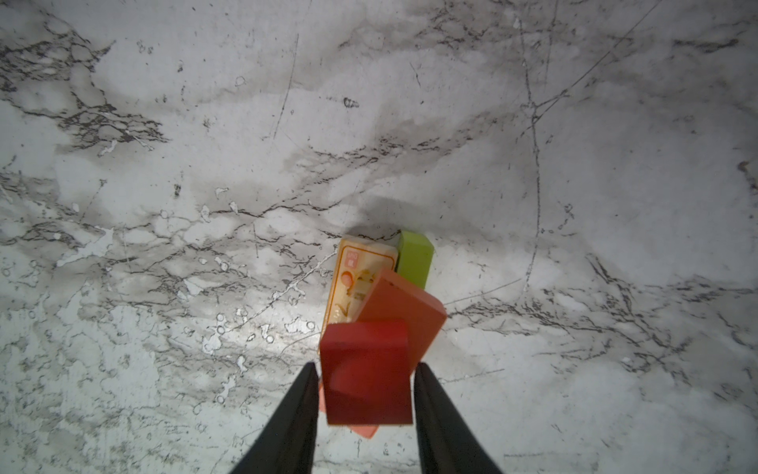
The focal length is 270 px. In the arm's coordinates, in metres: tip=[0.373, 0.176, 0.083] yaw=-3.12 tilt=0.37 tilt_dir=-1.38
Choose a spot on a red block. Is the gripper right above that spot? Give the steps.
Red block: pixel (365, 390)
Spot straight below the gripper: (365, 379)
Offset right in the image ≈ 0.001 m
Offset up in the image ≈ 0.001 m
Image right, in the arm's axes = (cos(yaw), sin(yaw)) = (cos(-3.12), sin(-3.12)) = (-1.000, -0.022)
Image up, in the arm's axes = (-sin(yaw), cos(yaw)) = (0.022, -1.000)
Move = offset right × image right + offset up × image up = 0.001 × (-1.000, -0.022) + 0.001 × (0.022, -1.000) = (-0.001, -0.001) m
Goal = tip + move = (0.373, 0.176) + (-0.001, -0.001) = (0.372, 0.175) m
Length of the move = √((-0.001)² + (-0.001)²) = 0.001 m
Lined up (within 0.02 m)? 0.001 < 0.02, so yes
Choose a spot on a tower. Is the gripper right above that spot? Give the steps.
Tower: pixel (404, 312)
Spot straight below the gripper: (365, 379)
Offset right in the image ≈ 0.014 m
Offset up in the image ≈ 0.020 m
Image right, in the arm's axes = (cos(yaw), sin(yaw)) = (cos(-3.12), sin(-3.12)) = (-1.000, -0.022)
Image up, in the arm's axes = (-sin(yaw), cos(yaw)) = (0.022, -1.000)
Move = offset right × image right + offset up × image up = 0.014 × (-1.000, -0.022) + 0.020 × (0.022, -1.000) = (-0.014, -0.020) m
Goal = tip + move = (0.373, 0.176) + (-0.014, -0.020) = (0.359, 0.156) m
Length of the move = √((-0.014)² + (-0.020)²) = 0.024 m
Lined up (within 0.02 m)? 0.024 ≥ 0.02, so no
